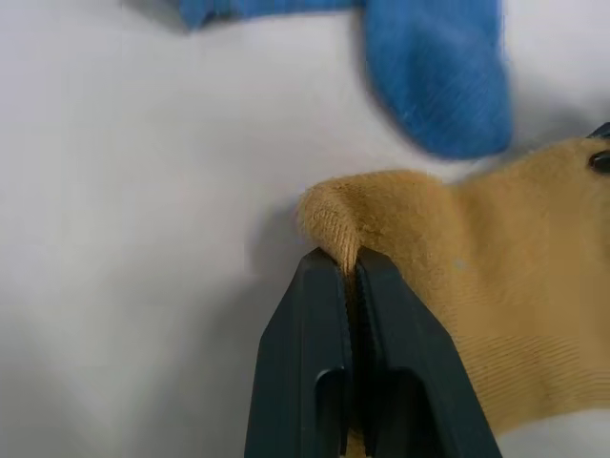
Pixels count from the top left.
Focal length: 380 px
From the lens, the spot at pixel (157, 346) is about 91 millimeters away.
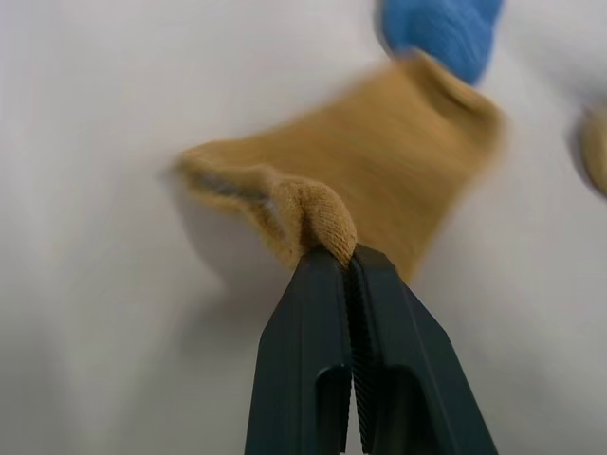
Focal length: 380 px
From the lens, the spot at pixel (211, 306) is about 114 millimeters away.
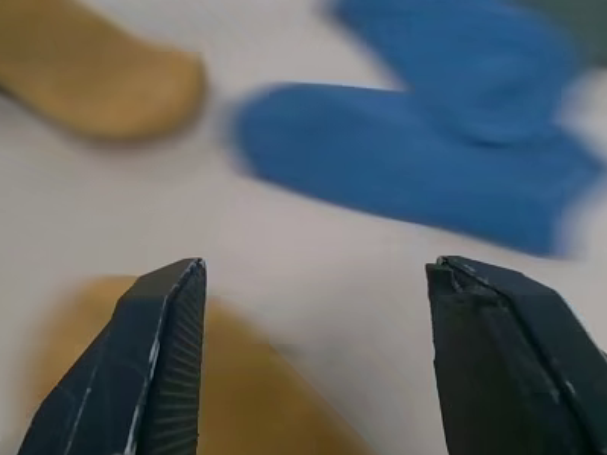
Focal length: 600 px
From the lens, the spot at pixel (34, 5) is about 260 millimeters away.
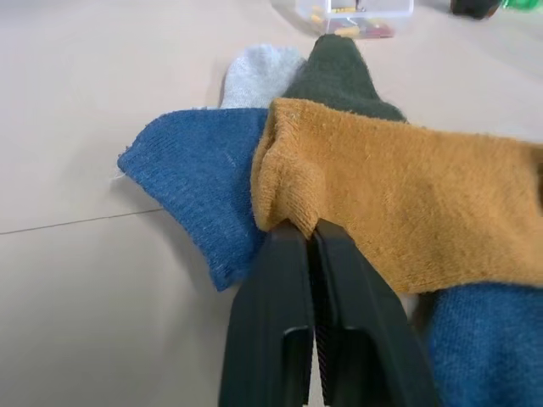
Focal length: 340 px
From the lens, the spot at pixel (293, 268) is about 69 millimeters away.
